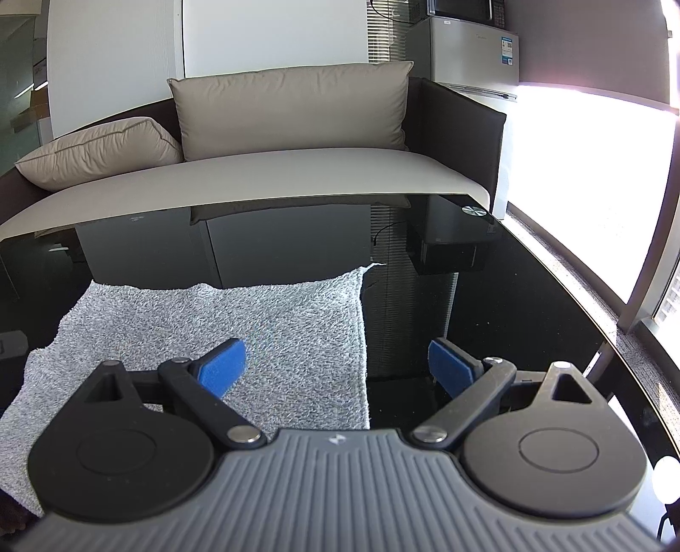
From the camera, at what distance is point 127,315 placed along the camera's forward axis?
24.6 cm

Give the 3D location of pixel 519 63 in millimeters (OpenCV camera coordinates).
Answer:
(868, -976, 1073)

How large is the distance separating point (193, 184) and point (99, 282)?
52.5cm

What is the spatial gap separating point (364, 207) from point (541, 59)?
1.260 metres

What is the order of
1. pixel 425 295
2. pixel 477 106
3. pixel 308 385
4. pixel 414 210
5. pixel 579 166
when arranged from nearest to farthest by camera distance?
pixel 308 385
pixel 425 295
pixel 414 210
pixel 477 106
pixel 579 166

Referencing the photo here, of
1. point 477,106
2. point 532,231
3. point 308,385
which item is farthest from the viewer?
point 532,231

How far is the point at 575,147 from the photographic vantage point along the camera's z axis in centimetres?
92.0

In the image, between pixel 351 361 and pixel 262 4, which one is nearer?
pixel 351 361

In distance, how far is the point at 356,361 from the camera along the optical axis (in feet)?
0.666

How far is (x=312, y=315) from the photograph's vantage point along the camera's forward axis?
24.4 cm

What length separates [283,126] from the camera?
3.554 ft

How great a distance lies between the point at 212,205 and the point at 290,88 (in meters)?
0.767

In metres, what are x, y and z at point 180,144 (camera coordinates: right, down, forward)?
(-0.726, -0.576, 1.254)

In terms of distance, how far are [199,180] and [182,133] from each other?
1.801ft

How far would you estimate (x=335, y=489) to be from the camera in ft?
0.143

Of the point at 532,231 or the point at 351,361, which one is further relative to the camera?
the point at 532,231

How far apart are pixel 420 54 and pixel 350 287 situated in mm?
1481

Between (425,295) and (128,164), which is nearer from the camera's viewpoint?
(425,295)

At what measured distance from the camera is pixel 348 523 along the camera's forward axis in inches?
1.43

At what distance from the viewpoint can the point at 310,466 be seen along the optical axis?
49 millimetres

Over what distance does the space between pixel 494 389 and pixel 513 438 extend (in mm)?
22

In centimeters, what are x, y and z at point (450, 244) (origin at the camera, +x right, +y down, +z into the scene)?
(13.2, -2.8, 35.0)

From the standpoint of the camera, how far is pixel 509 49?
1041 millimetres
